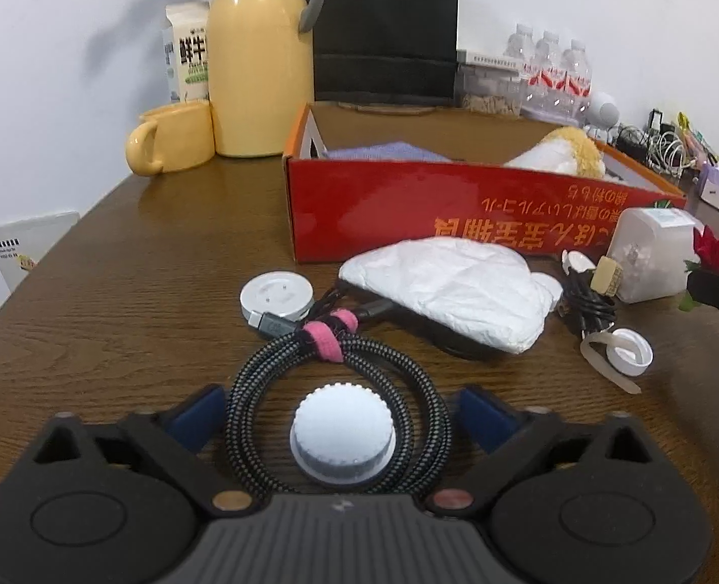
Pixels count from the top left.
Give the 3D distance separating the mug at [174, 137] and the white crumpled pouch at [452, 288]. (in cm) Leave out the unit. 38
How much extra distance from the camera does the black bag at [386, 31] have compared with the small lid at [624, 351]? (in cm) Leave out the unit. 30
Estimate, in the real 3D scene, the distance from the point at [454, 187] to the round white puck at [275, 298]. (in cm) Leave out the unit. 12
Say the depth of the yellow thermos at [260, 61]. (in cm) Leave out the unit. 37
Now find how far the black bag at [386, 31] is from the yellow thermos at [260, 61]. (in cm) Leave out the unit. 23
